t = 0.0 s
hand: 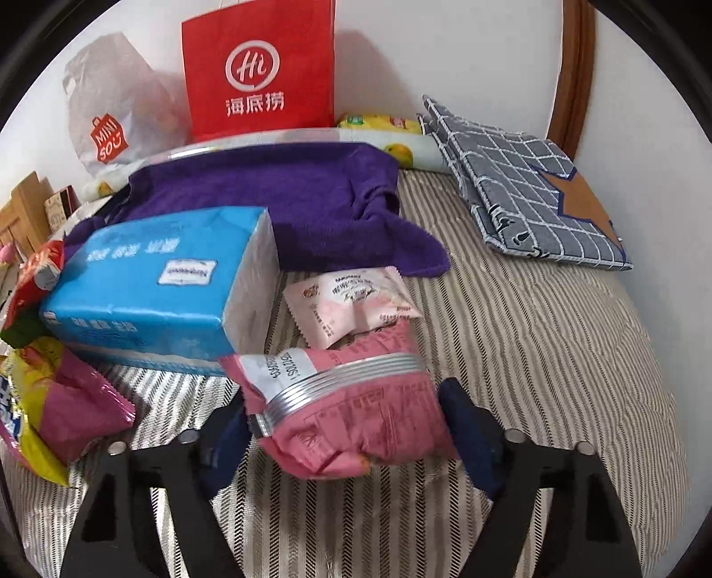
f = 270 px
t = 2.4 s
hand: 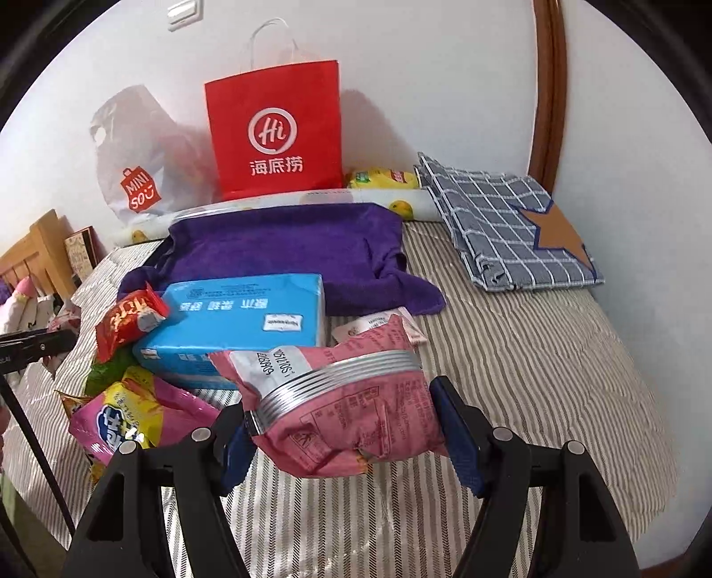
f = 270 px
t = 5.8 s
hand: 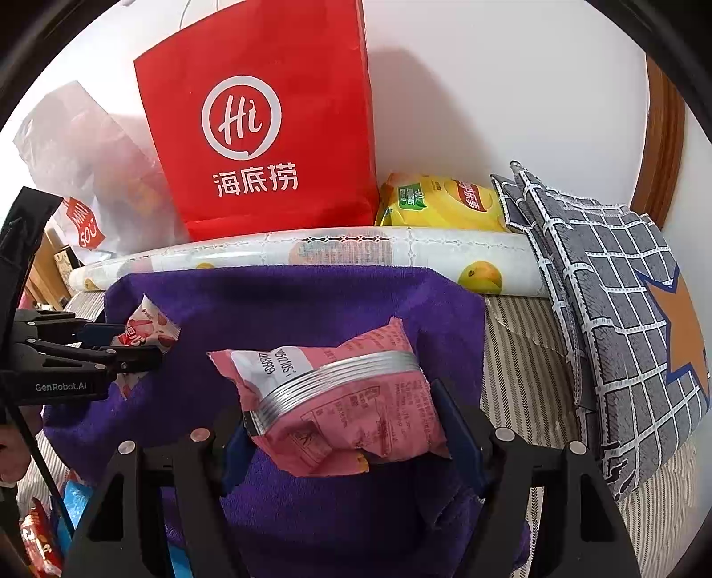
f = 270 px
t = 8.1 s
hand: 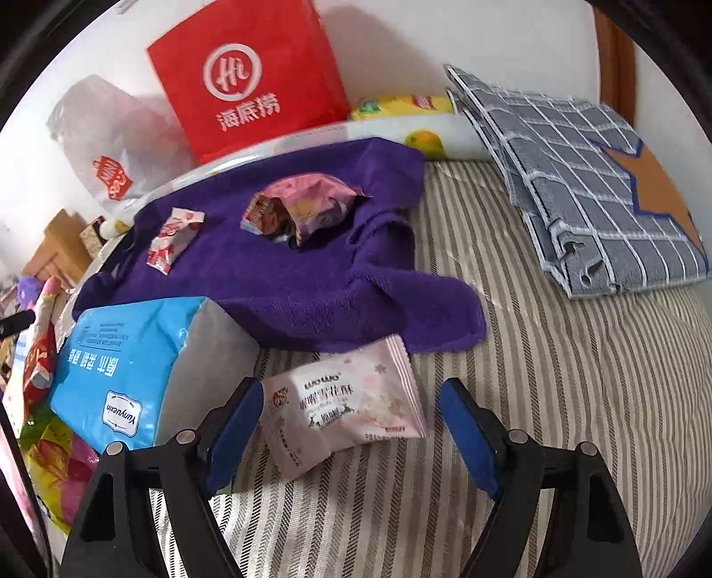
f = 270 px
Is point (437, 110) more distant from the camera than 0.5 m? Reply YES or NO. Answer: NO
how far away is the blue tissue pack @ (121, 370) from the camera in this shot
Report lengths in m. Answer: 0.087 m
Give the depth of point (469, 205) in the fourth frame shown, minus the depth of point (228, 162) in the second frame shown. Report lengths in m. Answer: -0.205 m
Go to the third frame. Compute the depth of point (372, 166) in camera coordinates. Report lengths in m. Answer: 0.221 m
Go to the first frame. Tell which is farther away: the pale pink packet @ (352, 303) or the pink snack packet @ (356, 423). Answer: the pale pink packet
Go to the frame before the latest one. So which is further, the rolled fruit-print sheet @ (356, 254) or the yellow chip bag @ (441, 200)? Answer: the yellow chip bag
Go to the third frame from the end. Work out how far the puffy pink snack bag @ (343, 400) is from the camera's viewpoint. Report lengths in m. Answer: 0.083 m
